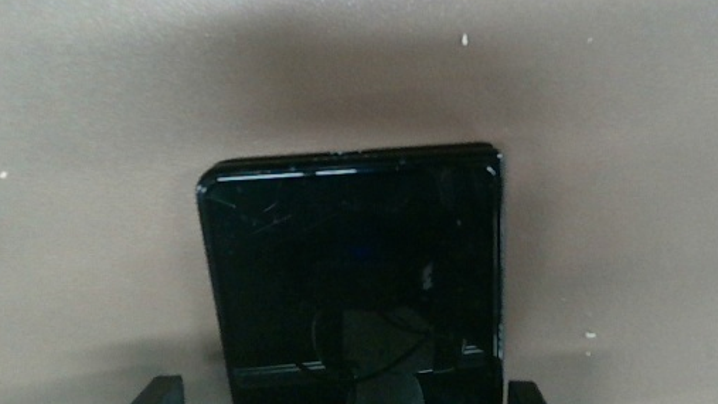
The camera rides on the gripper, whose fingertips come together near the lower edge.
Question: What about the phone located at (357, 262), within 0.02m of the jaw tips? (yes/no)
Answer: no

